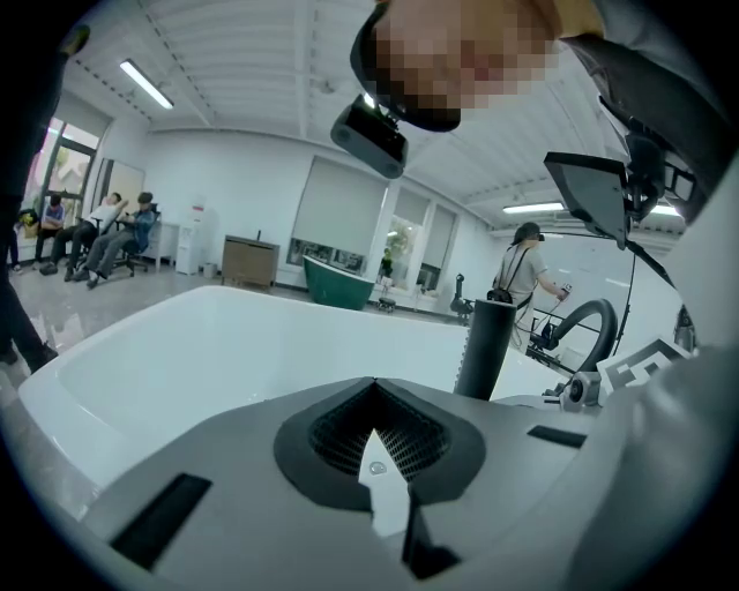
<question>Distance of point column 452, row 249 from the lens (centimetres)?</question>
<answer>~385.5 centimetres</answer>
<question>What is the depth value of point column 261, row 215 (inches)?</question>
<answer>~101.8 inches</answer>
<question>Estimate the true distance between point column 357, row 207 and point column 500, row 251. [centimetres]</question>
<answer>~403.3 centimetres</answer>
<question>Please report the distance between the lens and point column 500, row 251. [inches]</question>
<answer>~163.4 inches</answer>
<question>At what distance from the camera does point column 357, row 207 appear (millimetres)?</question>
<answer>~3147 millimetres</answer>
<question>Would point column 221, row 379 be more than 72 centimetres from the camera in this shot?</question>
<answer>no</answer>
